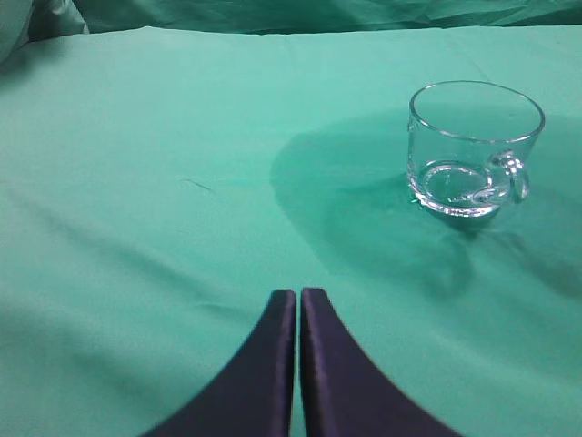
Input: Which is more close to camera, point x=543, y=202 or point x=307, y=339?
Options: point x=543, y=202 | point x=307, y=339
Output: point x=307, y=339
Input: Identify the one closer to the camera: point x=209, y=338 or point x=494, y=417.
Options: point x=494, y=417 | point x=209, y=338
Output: point x=494, y=417
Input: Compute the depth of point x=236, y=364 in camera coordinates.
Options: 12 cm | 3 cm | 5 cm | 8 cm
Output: 8 cm
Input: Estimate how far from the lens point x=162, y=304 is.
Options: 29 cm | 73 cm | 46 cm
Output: 29 cm
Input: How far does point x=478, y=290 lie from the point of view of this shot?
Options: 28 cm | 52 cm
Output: 28 cm
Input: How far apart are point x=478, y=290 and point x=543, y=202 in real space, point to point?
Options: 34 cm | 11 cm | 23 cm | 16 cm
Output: 11 cm
